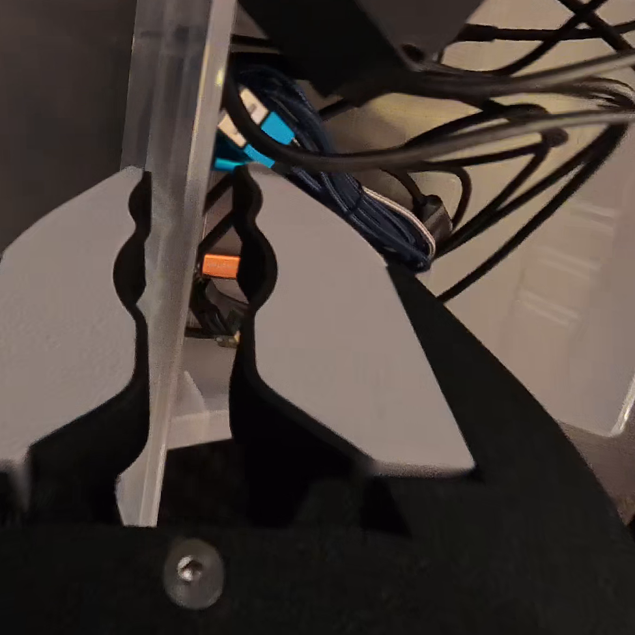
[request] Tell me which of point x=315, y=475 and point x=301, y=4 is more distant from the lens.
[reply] point x=301, y=4
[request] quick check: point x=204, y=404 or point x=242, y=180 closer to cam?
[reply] point x=242, y=180
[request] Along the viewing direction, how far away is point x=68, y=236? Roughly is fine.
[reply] 91 millimetres
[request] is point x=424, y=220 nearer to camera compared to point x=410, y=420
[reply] no
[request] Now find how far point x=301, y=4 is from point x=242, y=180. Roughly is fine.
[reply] 39 millimetres
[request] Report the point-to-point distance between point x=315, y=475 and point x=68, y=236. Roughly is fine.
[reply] 59 millimetres
